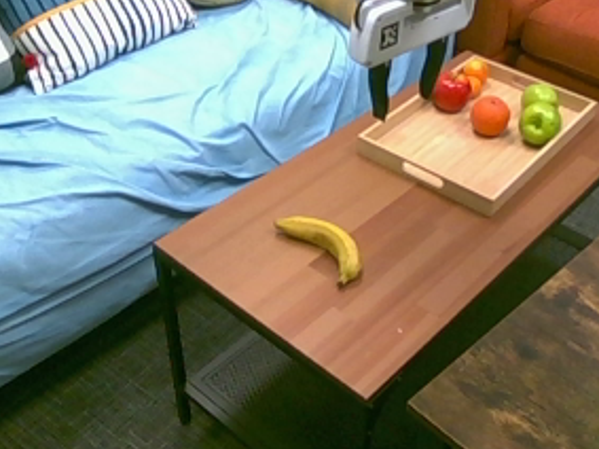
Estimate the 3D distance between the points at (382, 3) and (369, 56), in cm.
6.5
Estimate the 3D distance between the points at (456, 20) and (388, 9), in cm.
14.4
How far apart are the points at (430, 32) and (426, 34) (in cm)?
0.8
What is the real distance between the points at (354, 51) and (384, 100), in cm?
9.7
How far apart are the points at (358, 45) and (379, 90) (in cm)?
9.1
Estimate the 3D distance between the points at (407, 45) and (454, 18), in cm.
8.8
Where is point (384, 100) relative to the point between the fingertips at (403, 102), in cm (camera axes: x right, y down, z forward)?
-3.0, 0.0, -5.3
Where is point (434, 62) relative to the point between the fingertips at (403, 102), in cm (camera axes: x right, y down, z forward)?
4.2, -5.4, -1.3
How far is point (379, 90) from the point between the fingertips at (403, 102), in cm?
7.0
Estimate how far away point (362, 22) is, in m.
1.004
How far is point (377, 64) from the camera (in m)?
1.058
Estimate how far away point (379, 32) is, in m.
1.014
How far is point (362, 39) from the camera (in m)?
1.011
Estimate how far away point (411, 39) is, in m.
1.063
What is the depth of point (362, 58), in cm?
102.1
